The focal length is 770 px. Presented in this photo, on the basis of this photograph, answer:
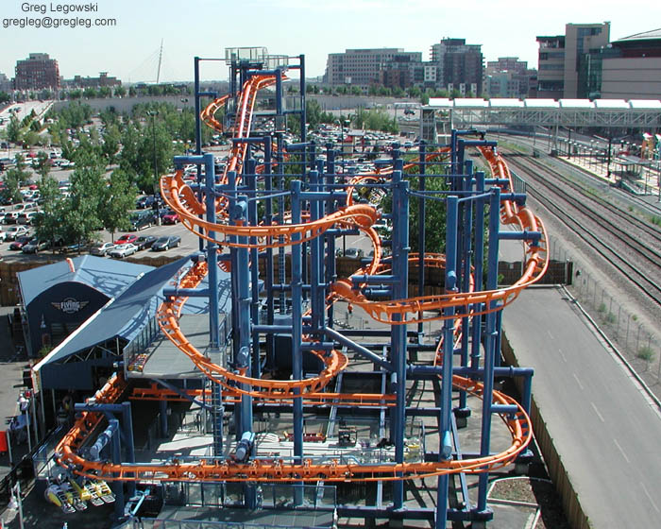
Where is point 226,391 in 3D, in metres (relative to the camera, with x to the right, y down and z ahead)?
(-3.05, 3.71, 22.42)

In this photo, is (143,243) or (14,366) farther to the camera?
(143,243)

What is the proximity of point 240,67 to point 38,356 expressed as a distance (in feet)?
48.0

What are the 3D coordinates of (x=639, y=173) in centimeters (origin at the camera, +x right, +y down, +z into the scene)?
(3067, -904, 7619)

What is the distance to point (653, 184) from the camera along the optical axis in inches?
2825

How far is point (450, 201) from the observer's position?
1784 centimetres

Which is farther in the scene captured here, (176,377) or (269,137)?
(269,137)

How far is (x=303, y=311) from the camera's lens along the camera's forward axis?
94.9 ft

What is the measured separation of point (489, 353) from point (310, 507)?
564 cm

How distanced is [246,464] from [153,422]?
586 centimetres

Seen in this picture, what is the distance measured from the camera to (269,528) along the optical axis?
666 inches

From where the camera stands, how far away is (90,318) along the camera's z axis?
2661 cm

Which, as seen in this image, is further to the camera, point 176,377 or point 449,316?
point 176,377

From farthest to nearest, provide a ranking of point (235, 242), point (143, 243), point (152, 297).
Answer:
point (143, 243), point (152, 297), point (235, 242)

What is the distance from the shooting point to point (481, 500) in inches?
740

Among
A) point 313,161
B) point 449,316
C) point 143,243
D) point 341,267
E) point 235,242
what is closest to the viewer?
point 449,316

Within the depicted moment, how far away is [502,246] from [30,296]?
2818 cm

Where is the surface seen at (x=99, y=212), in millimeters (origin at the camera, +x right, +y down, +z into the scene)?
(-14556, -3304, 48438)

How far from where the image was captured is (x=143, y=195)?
6731 cm

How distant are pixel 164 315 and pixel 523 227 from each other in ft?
34.5

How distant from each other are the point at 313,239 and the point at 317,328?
107 inches

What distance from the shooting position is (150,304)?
81.9ft

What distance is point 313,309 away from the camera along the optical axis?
22062 millimetres
